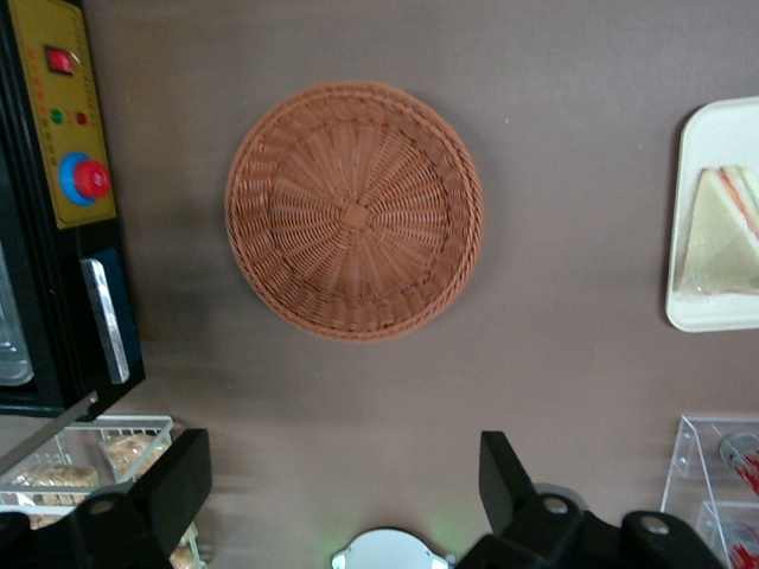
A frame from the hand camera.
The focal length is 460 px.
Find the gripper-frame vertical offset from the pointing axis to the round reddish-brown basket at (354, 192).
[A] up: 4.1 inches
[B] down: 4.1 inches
[A] up: 4.1 inches
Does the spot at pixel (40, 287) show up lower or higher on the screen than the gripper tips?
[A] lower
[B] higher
[B] higher
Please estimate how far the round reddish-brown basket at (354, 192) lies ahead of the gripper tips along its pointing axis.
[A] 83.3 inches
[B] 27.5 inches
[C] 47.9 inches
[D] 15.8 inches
[D] 15.8 inches
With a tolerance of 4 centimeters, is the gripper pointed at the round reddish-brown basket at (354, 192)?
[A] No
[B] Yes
[A] No
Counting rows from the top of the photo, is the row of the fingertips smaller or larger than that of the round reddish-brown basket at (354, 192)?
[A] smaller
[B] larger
[B] larger
